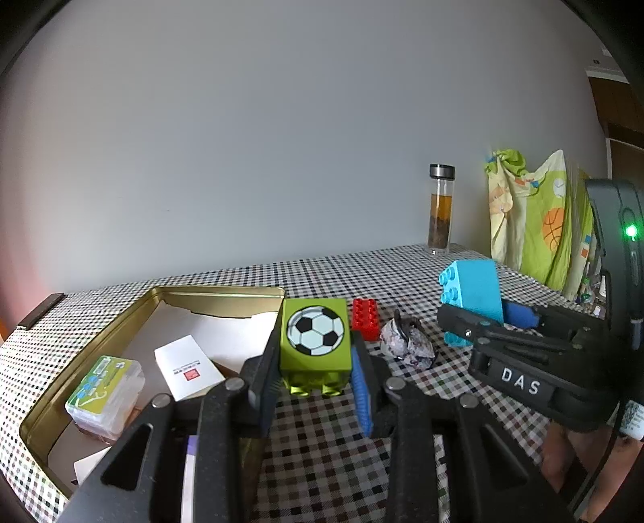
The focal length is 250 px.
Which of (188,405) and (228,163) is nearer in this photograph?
(188,405)

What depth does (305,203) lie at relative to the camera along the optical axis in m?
0.49

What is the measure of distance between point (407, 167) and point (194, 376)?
580 millimetres

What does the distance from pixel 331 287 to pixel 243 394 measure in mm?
328

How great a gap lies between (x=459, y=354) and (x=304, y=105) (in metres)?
0.50

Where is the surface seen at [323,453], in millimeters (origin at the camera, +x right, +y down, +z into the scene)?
(6, 130, 144)

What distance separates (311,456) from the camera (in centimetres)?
14.1

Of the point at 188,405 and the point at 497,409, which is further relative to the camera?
the point at 497,409

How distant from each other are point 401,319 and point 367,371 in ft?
0.58

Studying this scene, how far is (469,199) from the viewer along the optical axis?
594 millimetres

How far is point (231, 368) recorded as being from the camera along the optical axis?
0.22m

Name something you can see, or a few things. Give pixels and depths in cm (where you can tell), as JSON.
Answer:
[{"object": "crumpled wrapper", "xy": [407, 338], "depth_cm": 21.9}, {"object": "white card box", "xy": [187, 372], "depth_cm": 15.7}, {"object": "green brick", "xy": [315, 342], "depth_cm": 10.7}, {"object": "glass tea bottle", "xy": [441, 209]}, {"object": "red brick", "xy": [365, 319], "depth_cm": 27.7}, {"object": "small plastic case", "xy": [107, 396]}]

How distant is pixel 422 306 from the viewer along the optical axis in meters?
0.33

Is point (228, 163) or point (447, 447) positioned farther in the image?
point (228, 163)

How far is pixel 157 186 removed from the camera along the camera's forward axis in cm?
39.8

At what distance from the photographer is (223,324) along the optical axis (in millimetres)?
290

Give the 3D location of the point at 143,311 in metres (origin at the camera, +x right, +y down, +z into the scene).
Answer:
(-0.224, 0.048, 0.262)

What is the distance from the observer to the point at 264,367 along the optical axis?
0.09 m
